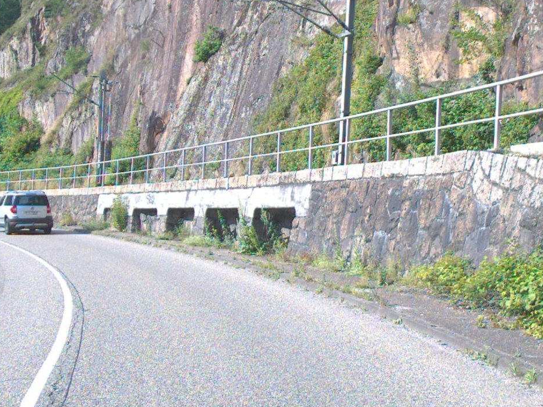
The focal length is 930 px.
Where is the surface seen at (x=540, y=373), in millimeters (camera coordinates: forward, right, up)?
(8104, 2351, -1413)

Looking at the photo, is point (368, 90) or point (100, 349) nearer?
point (100, 349)

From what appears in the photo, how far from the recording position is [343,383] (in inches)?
325

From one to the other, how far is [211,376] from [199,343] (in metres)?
2.05

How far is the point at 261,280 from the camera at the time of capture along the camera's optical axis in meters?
18.6

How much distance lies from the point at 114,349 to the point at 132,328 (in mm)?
1671

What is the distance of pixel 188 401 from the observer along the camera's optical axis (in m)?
7.46

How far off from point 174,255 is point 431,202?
1136 centimetres

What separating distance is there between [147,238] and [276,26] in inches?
709

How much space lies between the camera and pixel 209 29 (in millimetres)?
56857

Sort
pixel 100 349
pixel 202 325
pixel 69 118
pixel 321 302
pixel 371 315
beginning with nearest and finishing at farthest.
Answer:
pixel 100 349 < pixel 202 325 < pixel 371 315 < pixel 321 302 < pixel 69 118

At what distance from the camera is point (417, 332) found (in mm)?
11354

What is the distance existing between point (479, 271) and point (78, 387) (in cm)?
601

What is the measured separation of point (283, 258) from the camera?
2213 centimetres

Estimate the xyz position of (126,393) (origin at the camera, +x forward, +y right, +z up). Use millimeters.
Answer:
(7892, -1225, -1533)

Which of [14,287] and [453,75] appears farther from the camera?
[453,75]

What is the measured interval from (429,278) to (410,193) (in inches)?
113

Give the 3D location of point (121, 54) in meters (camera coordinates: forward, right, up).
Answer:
(69.32, -11.10, 10.49)

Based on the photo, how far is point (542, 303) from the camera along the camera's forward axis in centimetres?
1059

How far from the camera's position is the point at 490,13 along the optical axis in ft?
97.4

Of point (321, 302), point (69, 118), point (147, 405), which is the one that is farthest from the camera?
point (69, 118)

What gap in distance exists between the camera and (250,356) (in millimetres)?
9597

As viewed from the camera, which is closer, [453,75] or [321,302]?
[321,302]
